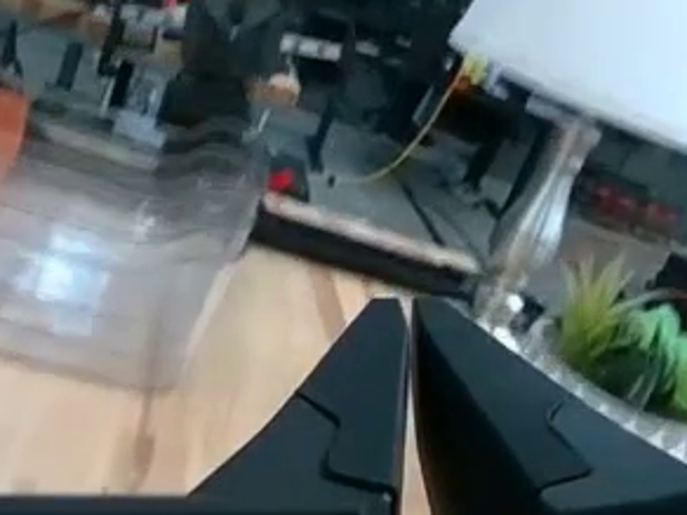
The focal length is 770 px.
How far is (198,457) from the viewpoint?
464mm

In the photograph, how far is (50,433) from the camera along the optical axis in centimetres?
43.5

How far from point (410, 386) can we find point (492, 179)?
526.2cm

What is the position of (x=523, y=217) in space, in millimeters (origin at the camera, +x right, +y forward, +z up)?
(156, 663, 35)

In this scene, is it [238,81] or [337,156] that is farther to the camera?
[337,156]

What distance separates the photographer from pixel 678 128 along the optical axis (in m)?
0.524

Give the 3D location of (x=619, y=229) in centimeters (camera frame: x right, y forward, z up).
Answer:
(186.4, 515.6, 19.6)

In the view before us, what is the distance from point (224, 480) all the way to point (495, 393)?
0.028 m

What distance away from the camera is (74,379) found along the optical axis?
0.485 m

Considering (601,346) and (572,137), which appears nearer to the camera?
(601,346)

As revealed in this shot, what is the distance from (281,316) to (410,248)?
1.056 feet

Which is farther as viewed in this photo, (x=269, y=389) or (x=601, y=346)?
(x=269, y=389)

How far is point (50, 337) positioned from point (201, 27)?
0.246 metres

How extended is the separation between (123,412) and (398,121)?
454.5cm

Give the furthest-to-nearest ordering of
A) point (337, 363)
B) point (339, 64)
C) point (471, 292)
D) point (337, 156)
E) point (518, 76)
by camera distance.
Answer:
1. point (337, 156)
2. point (471, 292)
3. point (339, 64)
4. point (518, 76)
5. point (337, 363)

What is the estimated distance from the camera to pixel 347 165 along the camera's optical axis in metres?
4.750

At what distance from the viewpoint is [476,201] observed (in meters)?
5.140

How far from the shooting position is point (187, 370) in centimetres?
54.4

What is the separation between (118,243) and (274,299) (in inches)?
10.26

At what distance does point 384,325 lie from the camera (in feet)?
0.315

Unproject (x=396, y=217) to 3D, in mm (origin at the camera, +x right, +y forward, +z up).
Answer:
(278, 4036, 216)

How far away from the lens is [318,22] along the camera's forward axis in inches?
24.15

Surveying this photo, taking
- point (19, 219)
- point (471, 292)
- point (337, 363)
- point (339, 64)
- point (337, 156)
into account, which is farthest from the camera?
point (337, 156)
